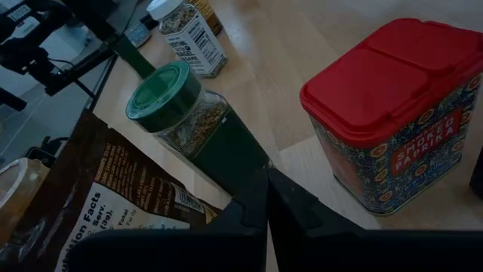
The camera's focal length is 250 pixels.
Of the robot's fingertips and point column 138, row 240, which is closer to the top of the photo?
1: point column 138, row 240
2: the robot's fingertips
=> 2
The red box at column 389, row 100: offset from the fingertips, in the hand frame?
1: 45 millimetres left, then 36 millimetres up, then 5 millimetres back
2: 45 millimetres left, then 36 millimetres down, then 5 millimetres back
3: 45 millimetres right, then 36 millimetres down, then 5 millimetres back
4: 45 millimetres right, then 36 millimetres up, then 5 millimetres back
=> 4
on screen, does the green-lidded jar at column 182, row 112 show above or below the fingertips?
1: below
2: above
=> 2
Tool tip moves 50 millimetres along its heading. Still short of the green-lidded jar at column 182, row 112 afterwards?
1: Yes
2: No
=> 2
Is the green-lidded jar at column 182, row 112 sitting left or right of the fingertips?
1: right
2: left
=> 2
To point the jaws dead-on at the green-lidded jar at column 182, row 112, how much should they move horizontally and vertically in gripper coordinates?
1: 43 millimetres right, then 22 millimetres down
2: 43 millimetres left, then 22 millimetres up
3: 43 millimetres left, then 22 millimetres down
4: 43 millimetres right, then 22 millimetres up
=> 2
